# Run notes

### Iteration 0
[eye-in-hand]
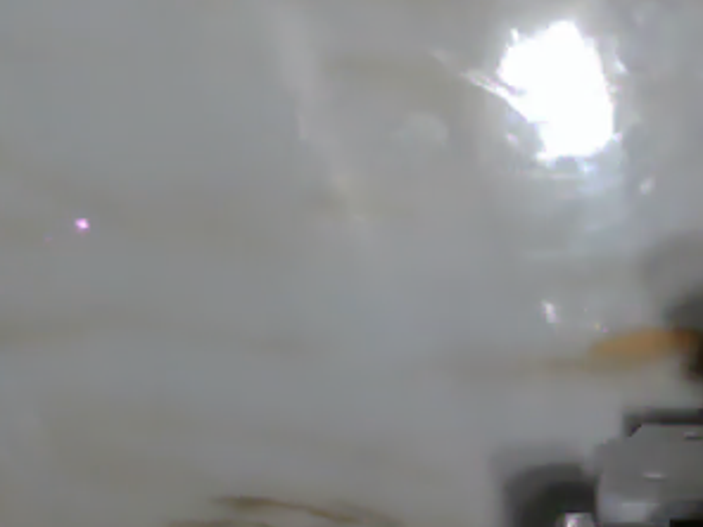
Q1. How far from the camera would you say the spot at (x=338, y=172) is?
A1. ~32.5 cm


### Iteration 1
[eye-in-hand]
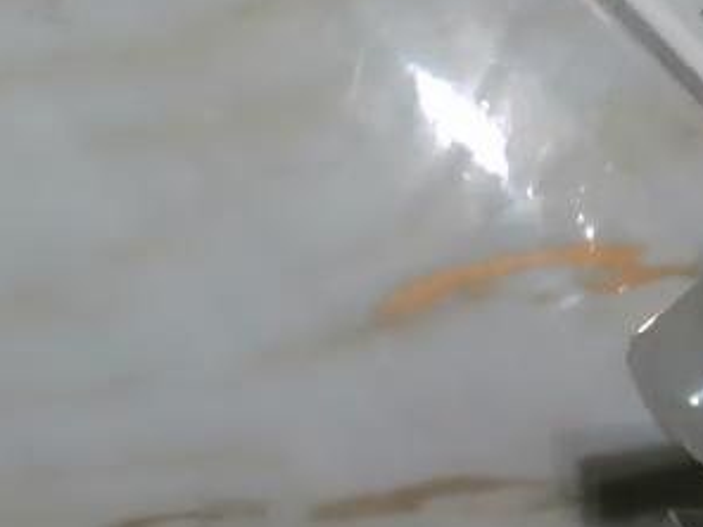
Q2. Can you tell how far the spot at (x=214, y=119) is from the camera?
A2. ~38.1 cm

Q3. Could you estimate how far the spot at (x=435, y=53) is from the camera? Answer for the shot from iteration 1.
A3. ~36.3 cm

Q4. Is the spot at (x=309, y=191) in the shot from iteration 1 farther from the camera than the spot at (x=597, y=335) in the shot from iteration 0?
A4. yes

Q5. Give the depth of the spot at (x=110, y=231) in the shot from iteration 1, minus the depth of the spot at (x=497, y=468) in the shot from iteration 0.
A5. 7.2 cm

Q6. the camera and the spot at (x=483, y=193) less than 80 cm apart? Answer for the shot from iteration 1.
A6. yes

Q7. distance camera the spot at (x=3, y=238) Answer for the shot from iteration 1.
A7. ~39.8 cm

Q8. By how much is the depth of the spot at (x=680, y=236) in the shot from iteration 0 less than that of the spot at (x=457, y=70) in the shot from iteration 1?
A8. 6.0 cm

